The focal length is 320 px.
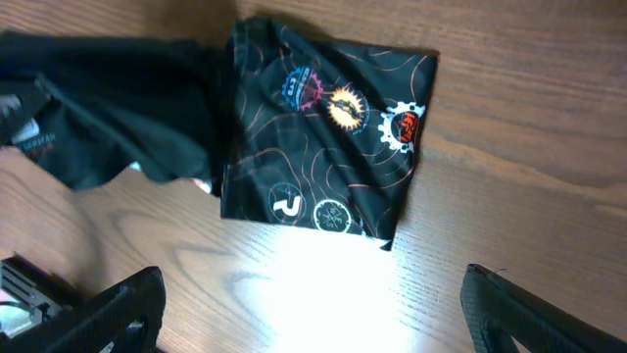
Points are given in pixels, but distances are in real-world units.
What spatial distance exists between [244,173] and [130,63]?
5.82 inches

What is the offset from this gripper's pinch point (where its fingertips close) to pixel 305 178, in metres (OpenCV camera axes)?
(-0.005, -0.031, 0.225)

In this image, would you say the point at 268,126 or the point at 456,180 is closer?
the point at 456,180

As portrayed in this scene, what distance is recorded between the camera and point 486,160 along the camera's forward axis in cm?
27.2

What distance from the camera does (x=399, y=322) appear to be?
1.058 ft

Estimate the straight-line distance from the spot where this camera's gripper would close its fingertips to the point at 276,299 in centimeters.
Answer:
30.5

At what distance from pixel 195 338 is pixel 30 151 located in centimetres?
31.6

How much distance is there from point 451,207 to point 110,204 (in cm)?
45.7

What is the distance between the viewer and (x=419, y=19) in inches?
10.91

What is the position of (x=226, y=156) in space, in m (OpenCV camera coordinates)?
(-0.092, -0.021, 0.351)

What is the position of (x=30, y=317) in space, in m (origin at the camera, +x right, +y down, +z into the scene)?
(-0.453, 0.230, 0.511)

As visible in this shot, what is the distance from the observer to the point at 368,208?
29.4 centimetres

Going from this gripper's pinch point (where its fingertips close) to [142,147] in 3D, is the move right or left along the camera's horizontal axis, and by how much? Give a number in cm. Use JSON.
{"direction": "left", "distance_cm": 14.5}

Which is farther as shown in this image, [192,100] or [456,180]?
[192,100]

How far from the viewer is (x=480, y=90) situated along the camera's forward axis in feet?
0.876

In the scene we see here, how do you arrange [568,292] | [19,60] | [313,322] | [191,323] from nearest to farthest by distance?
[19,60], [568,292], [313,322], [191,323]

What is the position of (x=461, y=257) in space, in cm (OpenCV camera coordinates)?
(13.9, 7.6, 29.1)

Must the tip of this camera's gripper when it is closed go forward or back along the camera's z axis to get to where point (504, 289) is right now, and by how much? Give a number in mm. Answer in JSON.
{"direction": "back", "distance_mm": 18}

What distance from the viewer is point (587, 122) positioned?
0.243 metres

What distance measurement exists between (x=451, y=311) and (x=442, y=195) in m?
0.112

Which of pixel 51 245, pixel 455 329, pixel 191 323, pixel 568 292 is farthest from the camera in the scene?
pixel 51 245

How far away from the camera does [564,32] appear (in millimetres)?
241

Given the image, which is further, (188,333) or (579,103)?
(188,333)

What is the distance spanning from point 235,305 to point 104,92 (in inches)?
11.12

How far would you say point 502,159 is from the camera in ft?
0.879

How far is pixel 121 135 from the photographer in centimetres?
26.0

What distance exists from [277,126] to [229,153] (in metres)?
0.069
